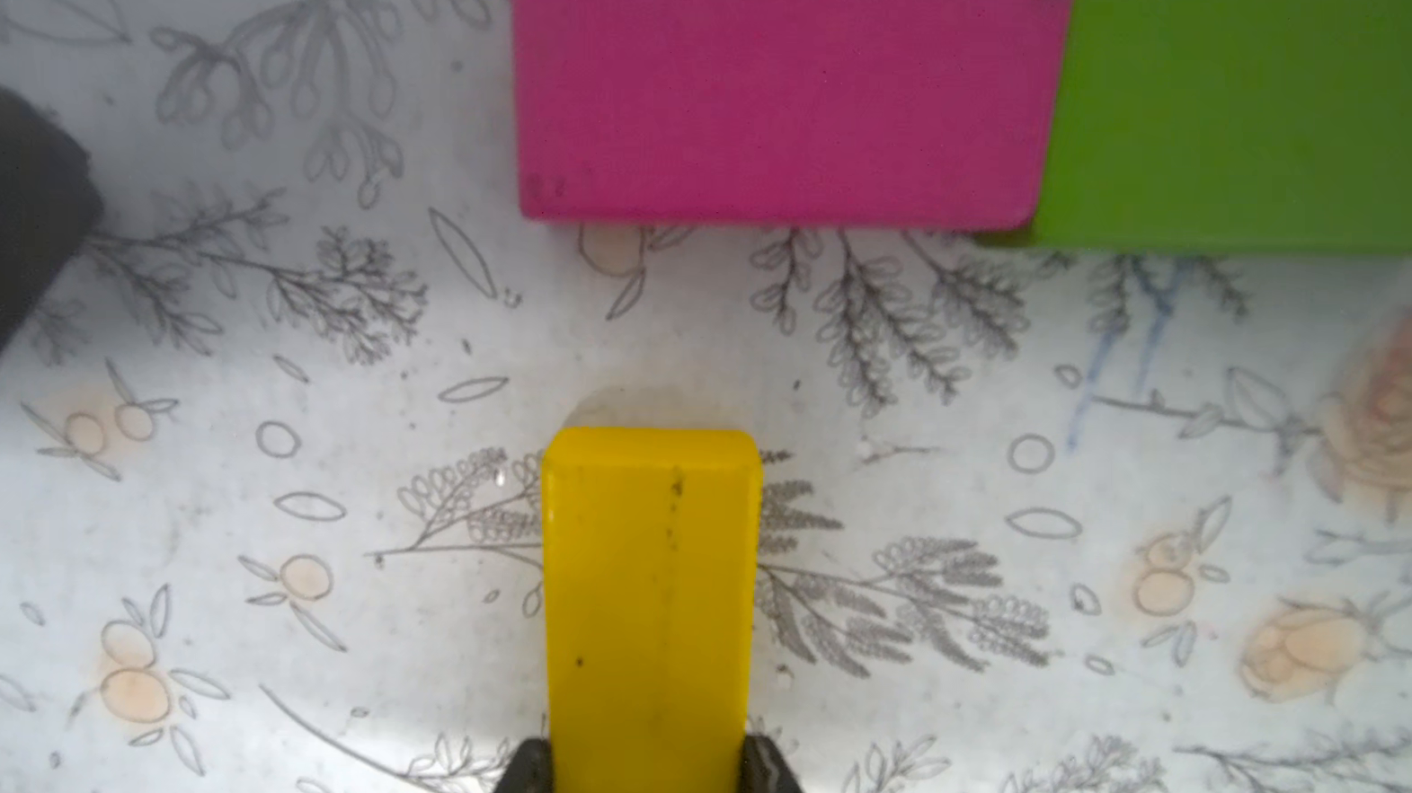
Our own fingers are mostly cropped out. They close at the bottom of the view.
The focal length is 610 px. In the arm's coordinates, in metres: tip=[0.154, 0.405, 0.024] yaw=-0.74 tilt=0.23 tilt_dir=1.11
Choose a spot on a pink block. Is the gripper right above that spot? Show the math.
Pink block: pixel (781, 71)
Where the gripper would land: (648, 770)
Gap right in the image ≈ 0.015 m
Gap up in the image ≈ 0.092 m
Image right, in the arm's axes = (cos(yaw), sin(yaw)) = (cos(-0.74), sin(-0.74)) = (0.738, -0.674)
Image up, in the arm's axes = (-sin(yaw), cos(yaw)) = (0.674, 0.738)
Move = gap right * image right + gap up * image up = 0.015 * (0.738, -0.674) + 0.092 * (0.674, 0.738) = (0.073, 0.058) m
New position = tip + move = (0.154, 0.405) + (0.073, 0.058) = (0.227, 0.463) m
Distance to move = sqrt(0.073^2 + 0.058^2) = 0.093 m
Lined up (within 0.02 m)? 0.093 >= 0.02, so no
